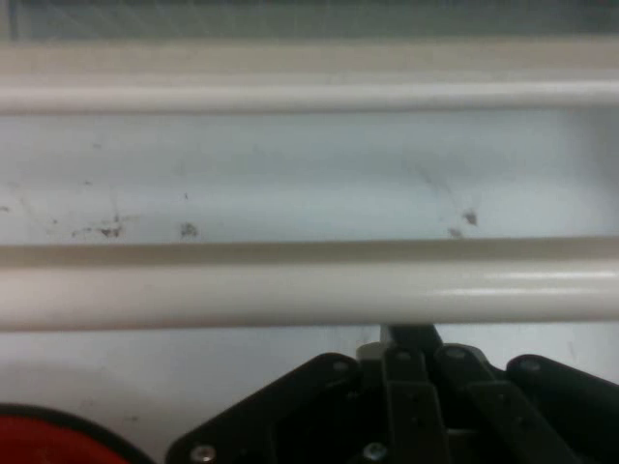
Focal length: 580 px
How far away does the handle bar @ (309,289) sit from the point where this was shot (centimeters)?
14 cm
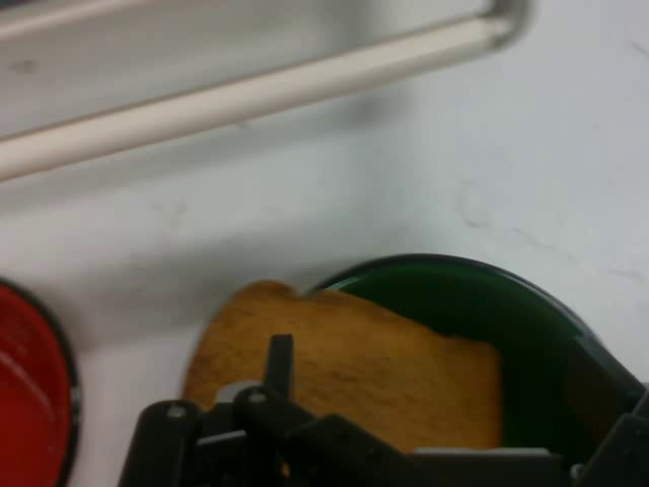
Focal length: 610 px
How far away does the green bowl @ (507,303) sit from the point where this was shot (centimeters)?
26 cm
